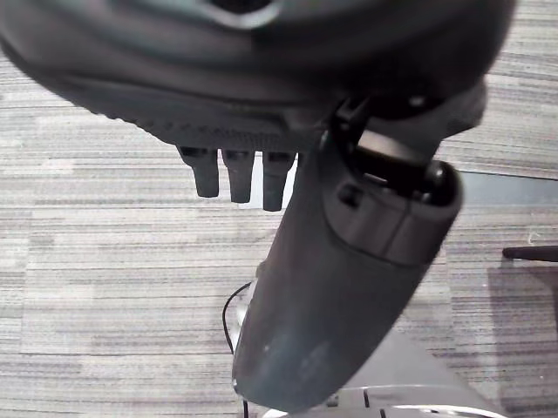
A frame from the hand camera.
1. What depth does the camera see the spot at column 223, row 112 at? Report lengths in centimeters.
The depth is 6 cm.
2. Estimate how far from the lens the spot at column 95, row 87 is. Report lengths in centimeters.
5 cm.
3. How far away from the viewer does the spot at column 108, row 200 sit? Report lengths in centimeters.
I'd estimate 63 cm.
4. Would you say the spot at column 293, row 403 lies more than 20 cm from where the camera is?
No
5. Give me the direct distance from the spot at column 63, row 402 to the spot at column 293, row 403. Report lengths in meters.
Roughly 0.74 m.
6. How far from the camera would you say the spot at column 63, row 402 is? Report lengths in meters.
Approximately 0.57 m.
